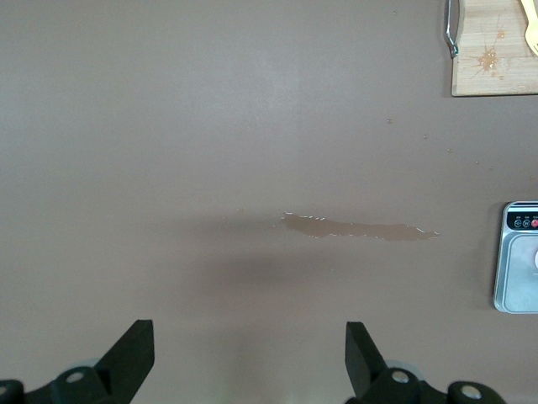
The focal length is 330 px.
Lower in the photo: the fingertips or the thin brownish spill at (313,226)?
The fingertips.

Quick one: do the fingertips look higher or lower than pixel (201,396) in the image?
Higher.

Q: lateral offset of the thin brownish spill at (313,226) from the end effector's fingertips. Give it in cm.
Right by 8.3 cm.

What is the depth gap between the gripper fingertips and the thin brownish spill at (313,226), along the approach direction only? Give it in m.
0.415 m.

